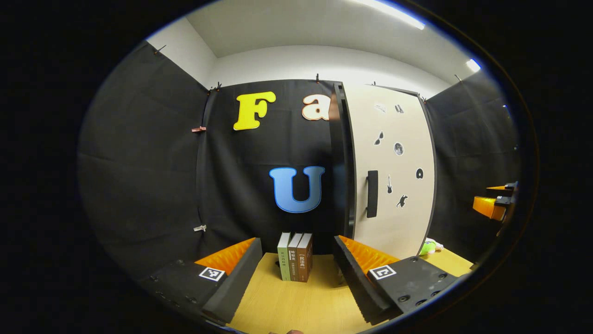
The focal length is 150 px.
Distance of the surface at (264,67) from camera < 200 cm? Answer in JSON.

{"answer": true}

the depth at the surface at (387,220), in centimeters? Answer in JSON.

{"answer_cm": 41.0}

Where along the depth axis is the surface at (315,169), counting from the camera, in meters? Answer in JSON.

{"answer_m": 0.902}

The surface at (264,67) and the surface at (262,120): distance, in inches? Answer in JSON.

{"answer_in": 25.2}

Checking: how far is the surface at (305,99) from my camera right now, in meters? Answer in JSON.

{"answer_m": 0.935}

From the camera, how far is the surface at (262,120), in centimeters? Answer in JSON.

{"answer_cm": 91.2}

